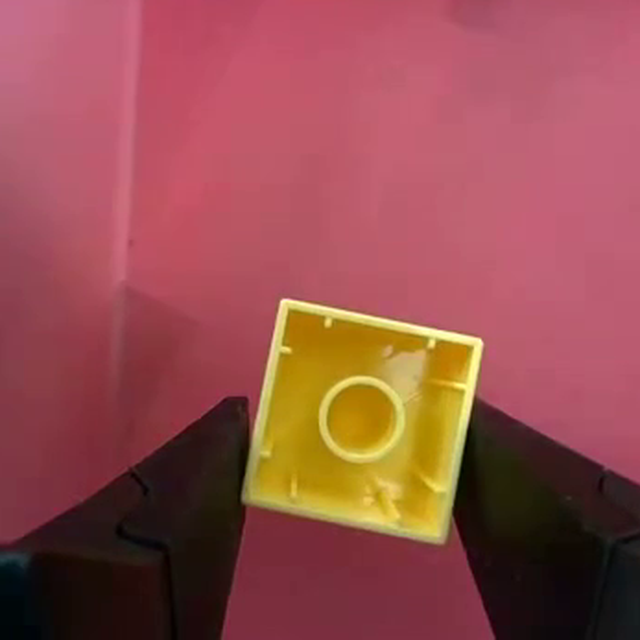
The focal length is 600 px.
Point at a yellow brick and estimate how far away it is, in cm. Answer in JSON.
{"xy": [366, 419], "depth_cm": 9.5}
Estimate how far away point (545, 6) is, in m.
0.148
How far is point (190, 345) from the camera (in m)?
0.146
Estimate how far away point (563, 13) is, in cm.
14.7
